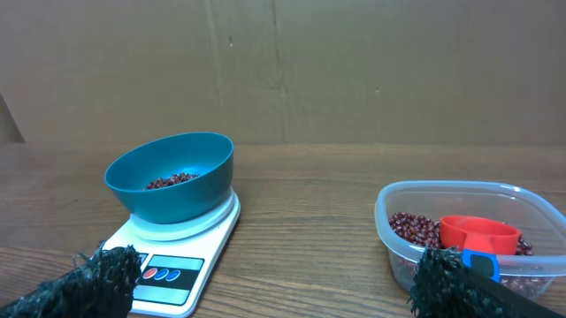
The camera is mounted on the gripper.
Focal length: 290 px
**If every pixel's x were replaced by width minus x, which side would the bowl @ (191, 153) land on, left or right?**
Right

**Which side edge, left or right, could the bowl @ (191, 153) reach with the shorter sideways trip?**
Left

